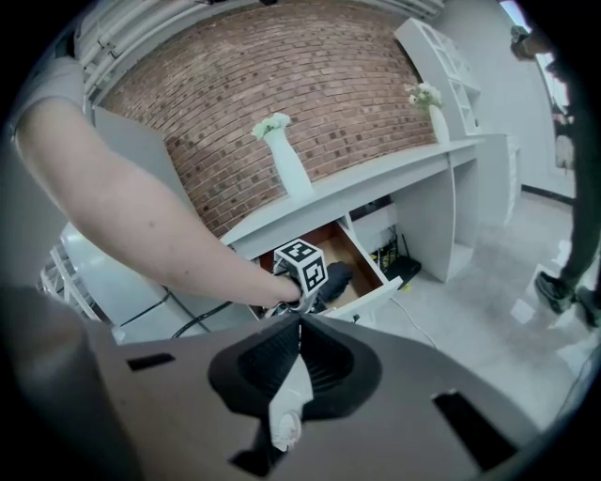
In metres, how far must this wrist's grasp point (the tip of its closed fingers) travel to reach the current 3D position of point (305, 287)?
0.13

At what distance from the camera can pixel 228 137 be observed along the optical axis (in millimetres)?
674

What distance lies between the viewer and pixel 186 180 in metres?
0.71

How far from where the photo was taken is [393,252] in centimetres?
98.3

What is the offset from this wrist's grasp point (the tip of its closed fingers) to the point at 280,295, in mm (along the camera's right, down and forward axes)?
(-30, 37, 131)

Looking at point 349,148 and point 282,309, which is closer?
point 282,309

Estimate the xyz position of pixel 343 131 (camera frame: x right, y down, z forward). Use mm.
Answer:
(270, -732, 763)

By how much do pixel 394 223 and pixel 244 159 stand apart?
1065 mm

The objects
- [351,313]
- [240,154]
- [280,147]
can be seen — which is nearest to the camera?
[351,313]

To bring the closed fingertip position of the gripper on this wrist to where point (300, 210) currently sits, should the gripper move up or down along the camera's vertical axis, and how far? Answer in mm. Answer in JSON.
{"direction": "up", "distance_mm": 134}

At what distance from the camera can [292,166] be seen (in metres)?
0.45

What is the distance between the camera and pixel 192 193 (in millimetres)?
747

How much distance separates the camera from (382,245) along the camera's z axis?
102.2cm

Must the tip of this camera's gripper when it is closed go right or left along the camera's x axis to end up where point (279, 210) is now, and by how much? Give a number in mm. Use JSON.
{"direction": "left", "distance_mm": 46}

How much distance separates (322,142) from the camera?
77.4cm

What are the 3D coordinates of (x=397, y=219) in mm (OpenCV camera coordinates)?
(663, -167, 866)

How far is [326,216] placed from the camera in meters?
0.37

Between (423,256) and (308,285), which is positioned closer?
(308,285)

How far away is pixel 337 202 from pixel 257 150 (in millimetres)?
683

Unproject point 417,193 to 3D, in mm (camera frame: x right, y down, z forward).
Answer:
(619, -266, 615)

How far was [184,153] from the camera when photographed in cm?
64.7

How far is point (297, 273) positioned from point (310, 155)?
82.1cm

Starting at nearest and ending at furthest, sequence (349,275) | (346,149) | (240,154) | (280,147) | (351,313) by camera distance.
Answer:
(351,313) < (349,275) < (280,147) < (240,154) < (346,149)

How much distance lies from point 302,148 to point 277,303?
0.87 metres

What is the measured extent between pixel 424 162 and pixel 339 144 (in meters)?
0.61

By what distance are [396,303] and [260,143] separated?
4.054ft

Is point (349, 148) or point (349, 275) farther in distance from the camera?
point (349, 148)
